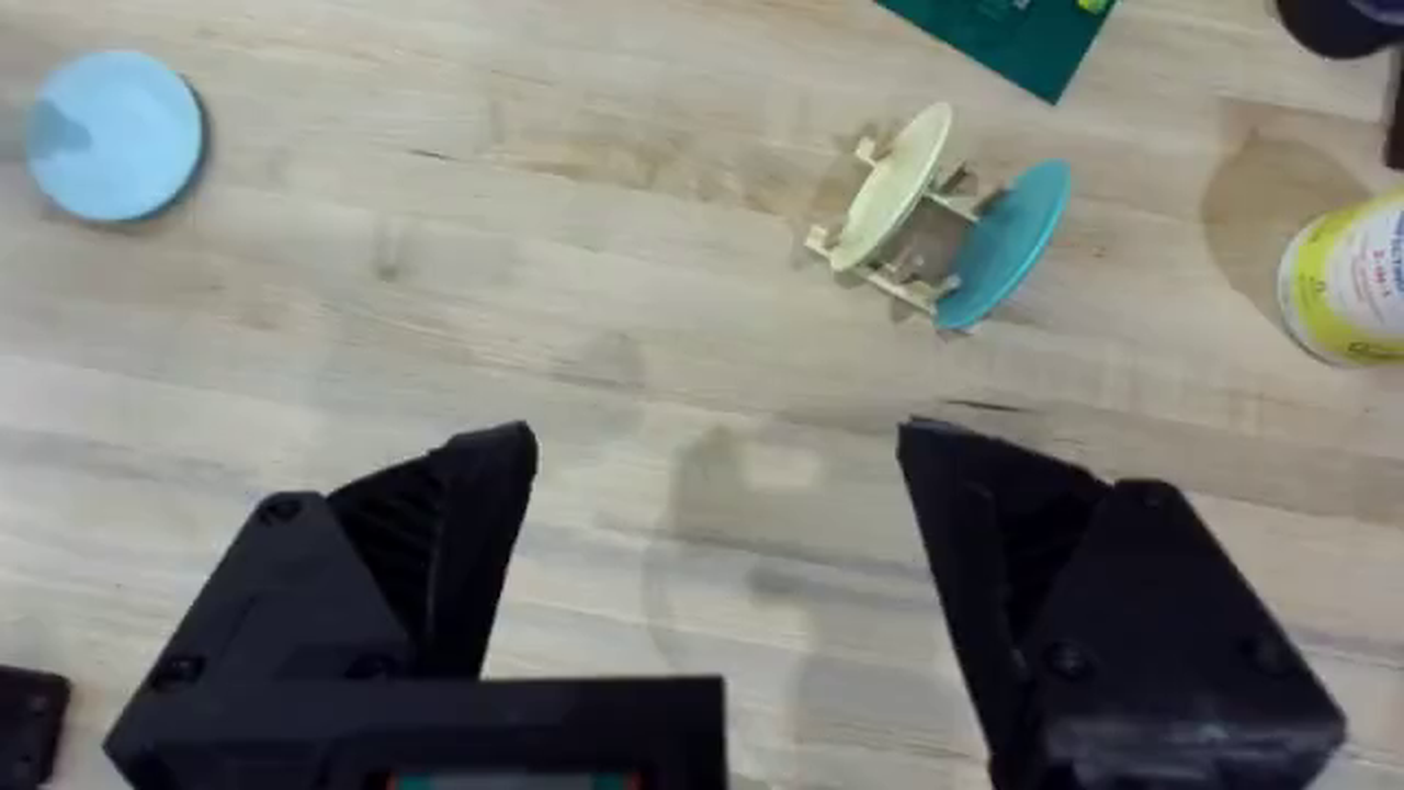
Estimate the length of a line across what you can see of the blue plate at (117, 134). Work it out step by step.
True span ~ 11.8 cm
Opposite edges: (117, 51), (117, 222)
Span in the image = 222 - 51 = 171 px
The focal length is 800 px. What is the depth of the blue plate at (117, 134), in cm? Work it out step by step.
Distance from the camera = focal length * true span / span in the image = 800 * 11.8 / 171 = 55.2 cm
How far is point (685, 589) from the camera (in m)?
0.522
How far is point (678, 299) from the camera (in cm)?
53.6
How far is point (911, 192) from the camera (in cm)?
42.5
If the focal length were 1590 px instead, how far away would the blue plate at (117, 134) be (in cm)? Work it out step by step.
Distance from the camera = focal length * true span / span in the image = 1590 * 11.8 / 171 = 109.7 cm
